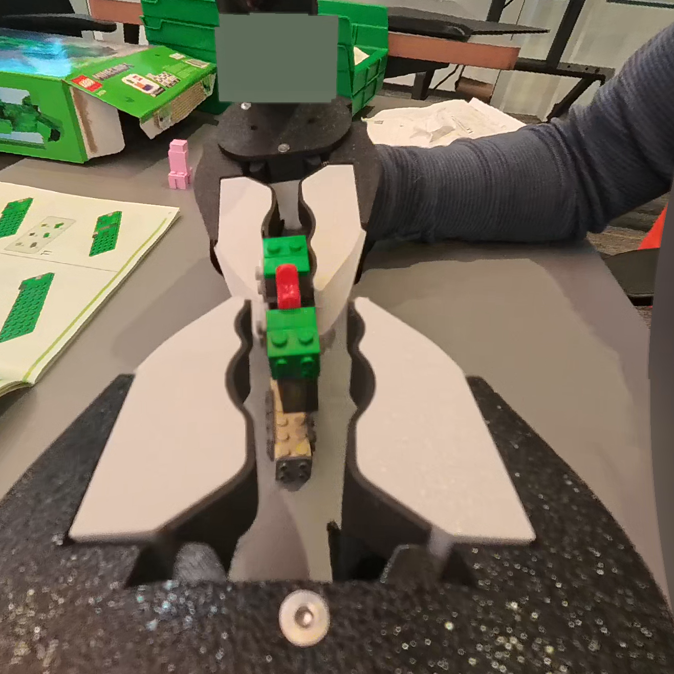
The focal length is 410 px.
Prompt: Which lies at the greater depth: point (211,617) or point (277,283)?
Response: point (277,283)

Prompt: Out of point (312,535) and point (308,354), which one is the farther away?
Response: point (312,535)

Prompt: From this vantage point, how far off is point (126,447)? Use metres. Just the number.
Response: 0.073

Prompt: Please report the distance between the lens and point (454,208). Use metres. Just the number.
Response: 0.339

